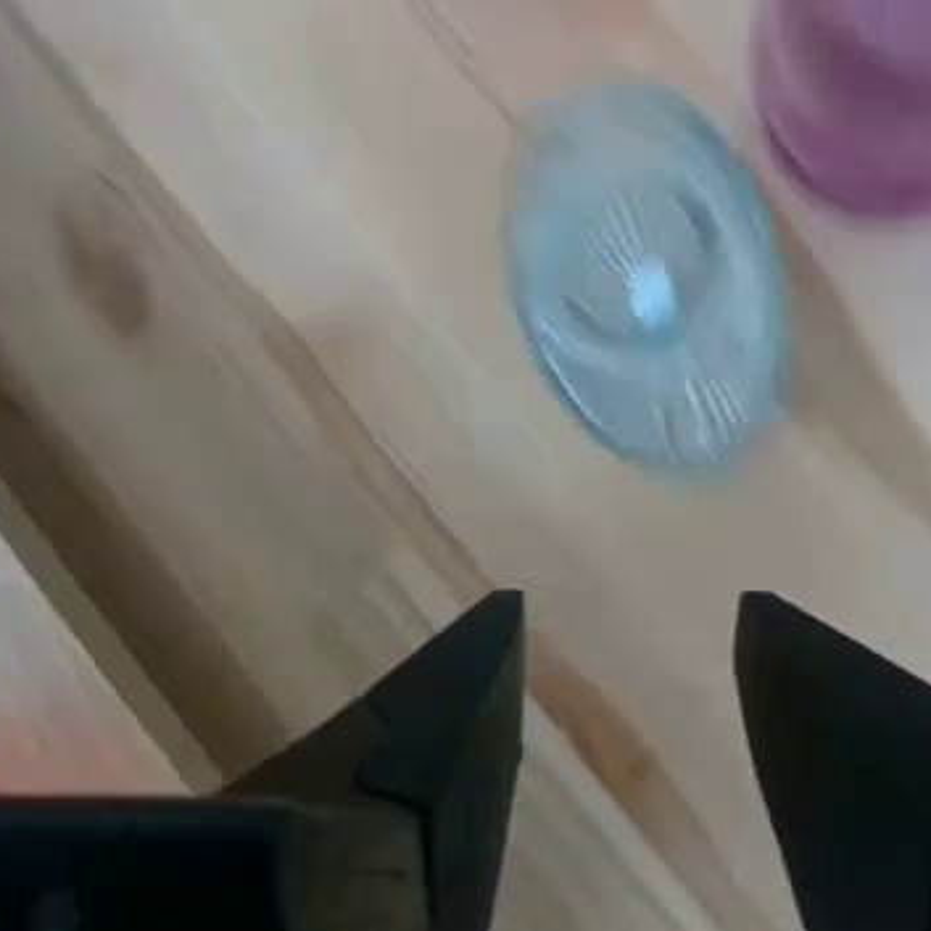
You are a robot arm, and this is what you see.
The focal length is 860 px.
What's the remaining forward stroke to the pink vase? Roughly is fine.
3 in
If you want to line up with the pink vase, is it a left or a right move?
Right
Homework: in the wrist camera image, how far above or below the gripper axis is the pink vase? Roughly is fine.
3 in up
